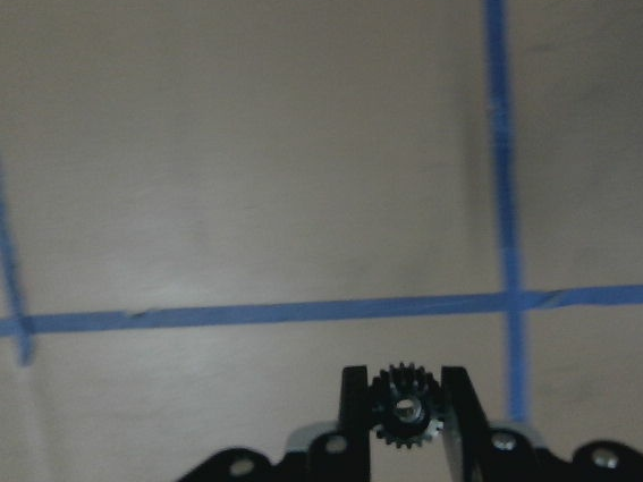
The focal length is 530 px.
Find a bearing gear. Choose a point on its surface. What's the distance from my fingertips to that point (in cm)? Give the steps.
Where the fingertips would meet: pixel (403, 399), depth ≈ 16.0 cm
Bearing gear: pixel (406, 396), depth ≈ 14.1 cm
Ahead = object depth - fingertip depth = 14.1 - 16.0 = -1.9 cm
Right of the fingertips ≈ -0.1 cm
Down from the fingertips ≈ -0.8 cm
Straight-line distance = sqrt(ahead^2 + right^2 + down^2) = sqrt((-1.9)^2 + (-0.1)^2 + (-0.8)^2) = 2.1 cm
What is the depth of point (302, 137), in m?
0.249
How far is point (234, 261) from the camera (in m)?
0.259
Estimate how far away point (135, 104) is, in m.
0.248
